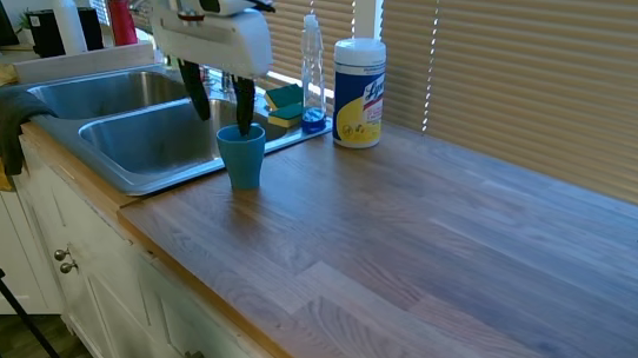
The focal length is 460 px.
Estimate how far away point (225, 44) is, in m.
0.57
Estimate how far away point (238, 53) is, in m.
0.57
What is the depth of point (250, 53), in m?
0.55
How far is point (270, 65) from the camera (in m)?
0.58
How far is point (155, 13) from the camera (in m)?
0.63
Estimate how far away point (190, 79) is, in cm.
67.0
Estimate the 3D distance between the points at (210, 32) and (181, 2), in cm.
4.8
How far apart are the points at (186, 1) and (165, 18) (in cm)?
9.8
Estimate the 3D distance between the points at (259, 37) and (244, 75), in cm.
6.2
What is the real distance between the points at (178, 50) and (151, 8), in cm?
6.3
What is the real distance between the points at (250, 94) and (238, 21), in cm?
11.4
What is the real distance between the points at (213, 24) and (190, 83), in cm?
13.3
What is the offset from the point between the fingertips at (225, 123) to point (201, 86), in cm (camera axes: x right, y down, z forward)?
-3.3, -5.2, -0.9
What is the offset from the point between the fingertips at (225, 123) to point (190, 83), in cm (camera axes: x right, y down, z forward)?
-4.8, -5.5, -1.7
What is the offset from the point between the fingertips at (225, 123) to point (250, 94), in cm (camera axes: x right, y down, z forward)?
4.6, -2.7, -6.0
